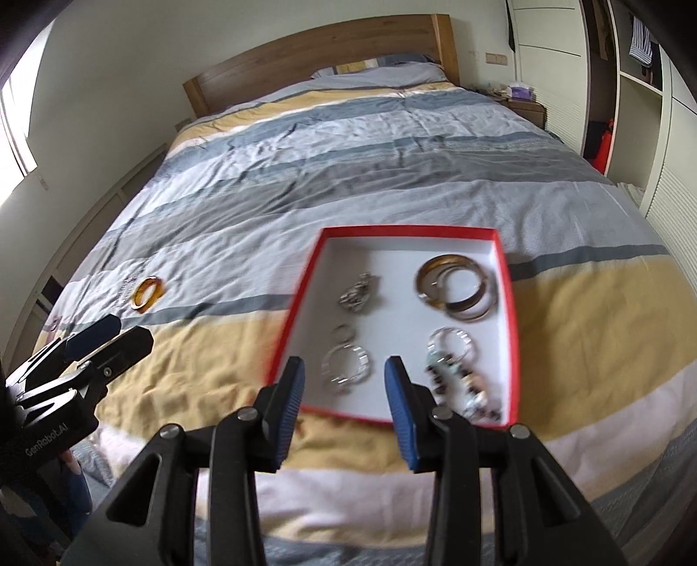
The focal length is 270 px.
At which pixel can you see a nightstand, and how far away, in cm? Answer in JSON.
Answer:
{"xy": [523, 104], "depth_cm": 103.7}

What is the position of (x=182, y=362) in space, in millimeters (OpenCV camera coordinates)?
(-201, 86, 279)

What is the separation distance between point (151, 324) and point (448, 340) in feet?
1.367

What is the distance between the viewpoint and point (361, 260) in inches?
12.58

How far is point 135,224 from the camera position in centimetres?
66.7

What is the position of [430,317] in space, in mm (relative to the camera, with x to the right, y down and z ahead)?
(85, 24, 255)

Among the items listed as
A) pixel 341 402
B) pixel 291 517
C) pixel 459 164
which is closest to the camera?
pixel 291 517

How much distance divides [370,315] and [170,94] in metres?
2.298

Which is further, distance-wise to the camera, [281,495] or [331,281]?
[331,281]

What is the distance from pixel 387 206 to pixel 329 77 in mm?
1365

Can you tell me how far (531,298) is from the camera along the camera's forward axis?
0.756 feet

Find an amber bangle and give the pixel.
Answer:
(148, 292)

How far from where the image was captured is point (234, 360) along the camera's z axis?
0.874ft

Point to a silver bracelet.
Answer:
[346, 368]

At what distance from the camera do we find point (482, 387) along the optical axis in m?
0.199

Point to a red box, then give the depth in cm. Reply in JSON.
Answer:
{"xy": [410, 230], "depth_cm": 29.0}

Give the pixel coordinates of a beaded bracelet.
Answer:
(458, 375)

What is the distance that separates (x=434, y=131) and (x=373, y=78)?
3.038 ft

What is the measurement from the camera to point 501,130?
52.7 cm

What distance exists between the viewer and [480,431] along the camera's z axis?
0.229 feet

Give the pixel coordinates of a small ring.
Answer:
[343, 333]

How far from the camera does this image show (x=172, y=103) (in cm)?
135.6

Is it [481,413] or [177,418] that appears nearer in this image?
[481,413]
